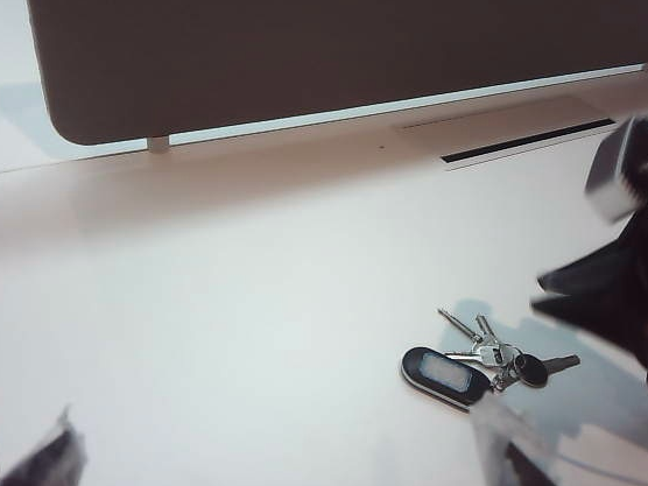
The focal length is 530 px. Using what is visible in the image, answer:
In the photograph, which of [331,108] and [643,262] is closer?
[643,262]

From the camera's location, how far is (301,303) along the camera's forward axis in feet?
1.461

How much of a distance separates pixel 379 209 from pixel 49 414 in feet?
1.168

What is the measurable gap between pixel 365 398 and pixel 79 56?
0.383 metres

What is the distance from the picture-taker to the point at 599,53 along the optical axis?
0.883 meters

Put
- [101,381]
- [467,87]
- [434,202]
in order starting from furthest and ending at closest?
[467,87]
[434,202]
[101,381]

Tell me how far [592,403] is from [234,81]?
453mm

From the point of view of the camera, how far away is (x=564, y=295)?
0.353m

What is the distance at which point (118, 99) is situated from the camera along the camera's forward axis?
1.696ft

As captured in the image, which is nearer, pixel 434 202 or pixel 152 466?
pixel 152 466

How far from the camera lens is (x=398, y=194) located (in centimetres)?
59.4

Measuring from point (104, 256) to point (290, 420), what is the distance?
0.712 feet

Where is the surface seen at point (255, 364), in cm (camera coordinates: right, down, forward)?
(-5.0, 9.0, 39.3)

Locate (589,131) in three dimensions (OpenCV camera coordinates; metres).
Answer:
(0.400, -0.169, 0.797)

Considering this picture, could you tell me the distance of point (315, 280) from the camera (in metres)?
0.469

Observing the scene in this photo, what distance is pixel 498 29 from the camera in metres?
0.725

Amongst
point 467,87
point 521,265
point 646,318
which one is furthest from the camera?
point 467,87

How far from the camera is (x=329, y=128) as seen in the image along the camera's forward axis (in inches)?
27.05

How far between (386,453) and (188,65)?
1.326ft

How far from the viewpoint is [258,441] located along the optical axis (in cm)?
34.8

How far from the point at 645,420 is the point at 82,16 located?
1.838 ft

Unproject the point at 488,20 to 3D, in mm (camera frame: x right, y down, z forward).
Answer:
(220, -297, 705)

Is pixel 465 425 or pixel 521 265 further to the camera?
pixel 521 265
